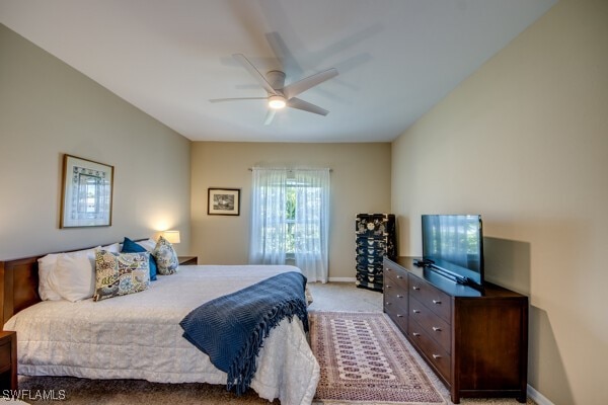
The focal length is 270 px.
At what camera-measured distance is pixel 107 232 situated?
10.2 feet

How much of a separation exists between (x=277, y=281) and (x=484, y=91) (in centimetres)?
261

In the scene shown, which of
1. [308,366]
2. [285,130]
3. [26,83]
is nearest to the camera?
[308,366]

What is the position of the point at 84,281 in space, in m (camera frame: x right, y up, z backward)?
(-1.80, -0.65, -2.24)

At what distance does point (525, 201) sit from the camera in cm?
197

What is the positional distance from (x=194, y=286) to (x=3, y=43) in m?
2.40

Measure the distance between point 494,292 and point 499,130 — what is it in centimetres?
131

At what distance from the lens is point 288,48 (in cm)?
224

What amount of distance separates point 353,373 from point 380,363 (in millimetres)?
298

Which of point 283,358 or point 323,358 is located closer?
point 283,358

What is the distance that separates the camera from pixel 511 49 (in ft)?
7.00

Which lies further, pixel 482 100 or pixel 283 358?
pixel 482 100

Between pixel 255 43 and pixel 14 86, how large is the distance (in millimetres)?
1921

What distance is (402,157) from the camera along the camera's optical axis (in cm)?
462

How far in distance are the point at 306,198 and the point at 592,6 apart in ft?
13.3

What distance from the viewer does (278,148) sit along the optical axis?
5.25 meters

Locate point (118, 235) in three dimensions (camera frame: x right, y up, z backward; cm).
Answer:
(-223, -40, -327)

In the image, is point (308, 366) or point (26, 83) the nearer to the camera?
point (308, 366)

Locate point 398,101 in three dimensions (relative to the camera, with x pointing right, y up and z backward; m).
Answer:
(1.16, 1.23, -3.32)

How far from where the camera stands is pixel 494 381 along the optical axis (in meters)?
1.90

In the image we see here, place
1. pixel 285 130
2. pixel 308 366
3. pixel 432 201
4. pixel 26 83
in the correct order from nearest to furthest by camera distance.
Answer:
pixel 308 366
pixel 26 83
pixel 432 201
pixel 285 130

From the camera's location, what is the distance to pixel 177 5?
1795mm

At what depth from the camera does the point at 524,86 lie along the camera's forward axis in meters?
2.02
